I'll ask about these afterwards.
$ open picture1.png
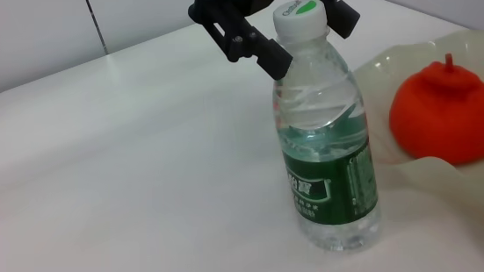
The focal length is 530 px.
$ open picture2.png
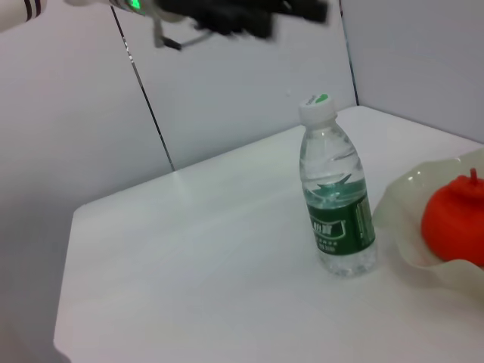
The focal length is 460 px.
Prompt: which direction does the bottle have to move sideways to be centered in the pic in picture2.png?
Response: left

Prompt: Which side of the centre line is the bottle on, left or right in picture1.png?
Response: right

